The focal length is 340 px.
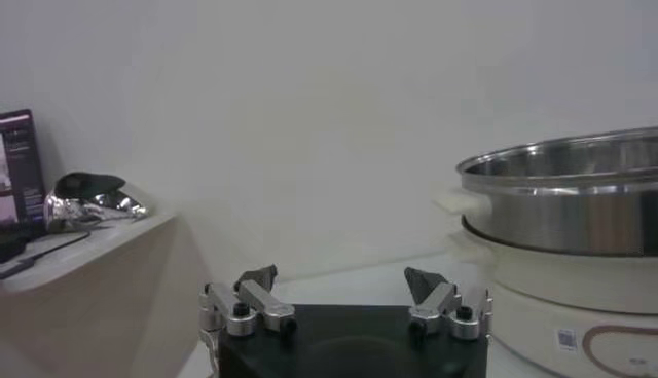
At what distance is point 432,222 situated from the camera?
71.8 centimetres

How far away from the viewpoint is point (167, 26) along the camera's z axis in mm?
664

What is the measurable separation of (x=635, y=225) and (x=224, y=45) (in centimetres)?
68.3

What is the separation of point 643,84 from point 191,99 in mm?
891

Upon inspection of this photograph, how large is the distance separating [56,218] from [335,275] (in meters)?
0.57

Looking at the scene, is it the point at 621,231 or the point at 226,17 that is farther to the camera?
the point at 226,17

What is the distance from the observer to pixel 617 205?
278 millimetres

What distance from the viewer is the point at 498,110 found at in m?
0.67

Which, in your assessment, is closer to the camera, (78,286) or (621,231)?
(621,231)

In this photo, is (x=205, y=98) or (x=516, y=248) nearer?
(x=516, y=248)

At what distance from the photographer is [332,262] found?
739 millimetres

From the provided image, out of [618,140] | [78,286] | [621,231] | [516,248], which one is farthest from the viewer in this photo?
[78,286]

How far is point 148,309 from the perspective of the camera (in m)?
0.77

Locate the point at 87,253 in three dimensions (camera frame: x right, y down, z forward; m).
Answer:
(-0.338, 0.087, 0.467)

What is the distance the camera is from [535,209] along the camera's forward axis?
1.050 feet

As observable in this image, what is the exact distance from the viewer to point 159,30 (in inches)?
26.21

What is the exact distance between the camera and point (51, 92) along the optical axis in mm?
692

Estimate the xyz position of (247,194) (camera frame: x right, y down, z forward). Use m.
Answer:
(-0.177, 0.009, 0.717)

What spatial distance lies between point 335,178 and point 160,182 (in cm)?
37.2

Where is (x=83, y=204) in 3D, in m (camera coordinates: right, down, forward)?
(-0.478, 0.028, 0.649)

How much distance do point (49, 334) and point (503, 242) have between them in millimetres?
986

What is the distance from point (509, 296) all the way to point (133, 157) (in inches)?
28.62

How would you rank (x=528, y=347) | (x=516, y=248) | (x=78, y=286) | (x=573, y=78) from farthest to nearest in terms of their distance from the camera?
1. (x=78, y=286)
2. (x=573, y=78)
3. (x=528, y=347)
4. (x=516, y=248)
